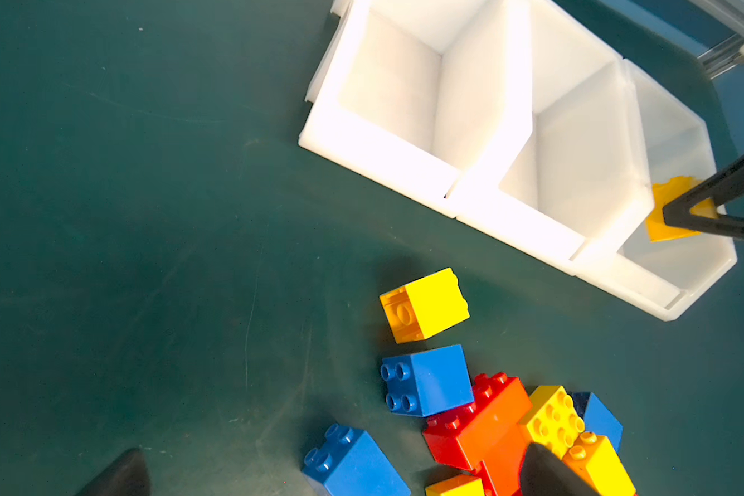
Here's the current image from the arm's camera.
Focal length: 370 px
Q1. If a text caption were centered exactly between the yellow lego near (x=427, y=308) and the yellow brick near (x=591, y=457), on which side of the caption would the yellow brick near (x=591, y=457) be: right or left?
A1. right

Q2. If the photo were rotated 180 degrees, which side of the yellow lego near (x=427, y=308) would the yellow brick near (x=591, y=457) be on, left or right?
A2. left

